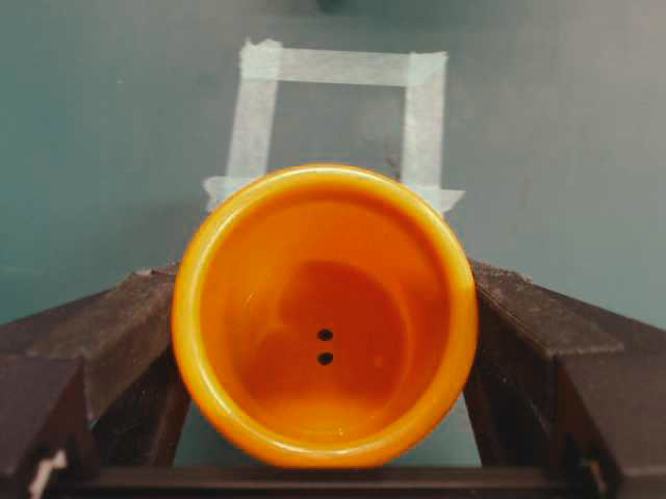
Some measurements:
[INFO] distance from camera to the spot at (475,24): 21 cm.
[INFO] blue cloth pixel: Not in the image.
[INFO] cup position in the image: (325,317)
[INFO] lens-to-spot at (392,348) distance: 14 cm.
